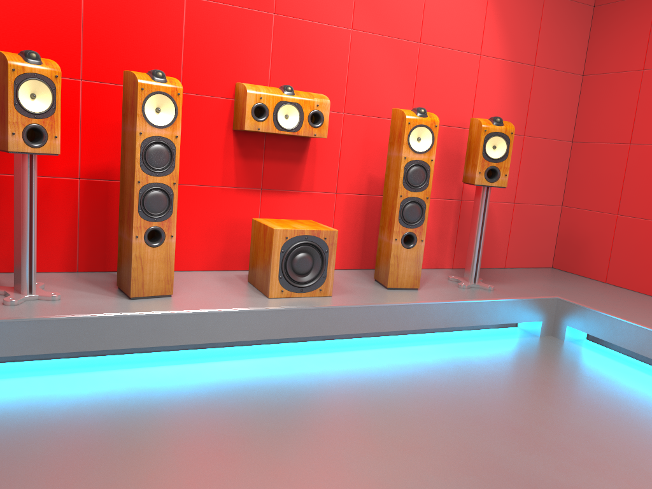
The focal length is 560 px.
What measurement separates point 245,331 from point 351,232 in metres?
1.28

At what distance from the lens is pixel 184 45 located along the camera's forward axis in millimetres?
3039

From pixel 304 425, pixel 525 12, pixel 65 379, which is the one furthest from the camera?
pixel 525 12

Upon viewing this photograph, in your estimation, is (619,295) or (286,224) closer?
(286,224)

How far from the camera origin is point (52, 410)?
204cm

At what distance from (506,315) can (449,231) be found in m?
0.88

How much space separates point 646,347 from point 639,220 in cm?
123

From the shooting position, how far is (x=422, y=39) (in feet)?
12.0

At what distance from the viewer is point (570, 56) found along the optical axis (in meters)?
4.21

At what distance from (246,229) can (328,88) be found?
0.99m

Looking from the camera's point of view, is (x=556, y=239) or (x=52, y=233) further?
(x=556, y=239)

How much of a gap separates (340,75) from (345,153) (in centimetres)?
48

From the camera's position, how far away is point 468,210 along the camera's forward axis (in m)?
4.08

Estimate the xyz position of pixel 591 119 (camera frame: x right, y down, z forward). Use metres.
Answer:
(1.99, -0.94, 4.23)

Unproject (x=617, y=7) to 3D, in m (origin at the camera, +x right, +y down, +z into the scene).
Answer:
(2.09, -1.70, 4.04)

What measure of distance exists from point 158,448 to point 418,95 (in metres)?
2.74

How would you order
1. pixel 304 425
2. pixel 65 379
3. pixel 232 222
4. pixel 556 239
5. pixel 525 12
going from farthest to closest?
1. pixel 556 239
2. pixel 525 12
3. pixel 232 222
4. pixel 65 379
5. pixel 304 425

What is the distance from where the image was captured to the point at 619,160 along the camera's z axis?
13.2 ft

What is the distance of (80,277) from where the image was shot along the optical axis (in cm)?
292

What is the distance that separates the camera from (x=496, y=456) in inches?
79.0

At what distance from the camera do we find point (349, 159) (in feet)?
11.8

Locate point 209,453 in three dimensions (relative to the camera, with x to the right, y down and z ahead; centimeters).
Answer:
(-38, 69, 186)

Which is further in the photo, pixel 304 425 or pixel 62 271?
pixel 62 271
